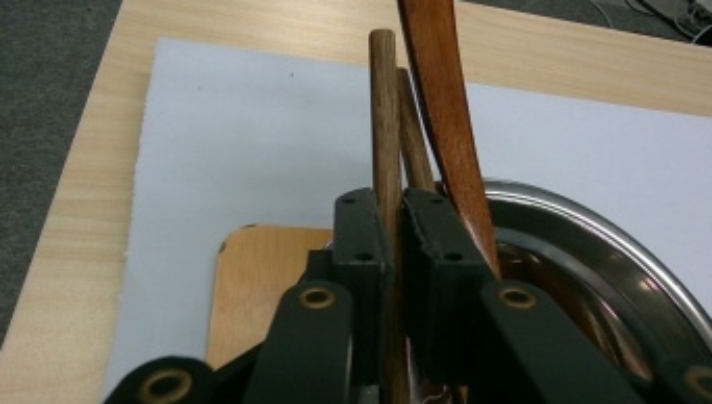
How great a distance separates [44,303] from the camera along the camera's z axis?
6.36 inches

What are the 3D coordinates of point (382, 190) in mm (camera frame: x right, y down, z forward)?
(6, -3, 107)

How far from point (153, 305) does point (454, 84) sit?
0.120m

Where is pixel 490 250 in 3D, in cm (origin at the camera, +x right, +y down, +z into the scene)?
(3.3, 1.2, 11.2)

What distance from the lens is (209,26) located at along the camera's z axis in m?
0.243

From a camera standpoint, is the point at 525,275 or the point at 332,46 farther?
the point at 332,46

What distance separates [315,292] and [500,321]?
29mm

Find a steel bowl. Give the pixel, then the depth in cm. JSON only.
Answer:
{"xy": [598, 230], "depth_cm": 14.1}

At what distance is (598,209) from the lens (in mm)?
213

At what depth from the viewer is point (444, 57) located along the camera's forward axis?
0.112m

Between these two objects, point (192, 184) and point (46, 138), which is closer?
point (192, 184)

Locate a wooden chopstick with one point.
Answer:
(384, 121)

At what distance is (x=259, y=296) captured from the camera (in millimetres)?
156

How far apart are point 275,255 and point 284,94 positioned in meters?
0.079

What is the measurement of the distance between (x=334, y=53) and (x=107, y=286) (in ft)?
0.542

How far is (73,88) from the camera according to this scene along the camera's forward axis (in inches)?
36.61

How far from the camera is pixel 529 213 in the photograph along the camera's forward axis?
144mm

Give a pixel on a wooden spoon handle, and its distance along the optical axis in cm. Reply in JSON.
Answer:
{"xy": [436, 59], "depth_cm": 11.2}

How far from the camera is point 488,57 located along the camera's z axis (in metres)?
0.281

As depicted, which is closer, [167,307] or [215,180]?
[167,307]
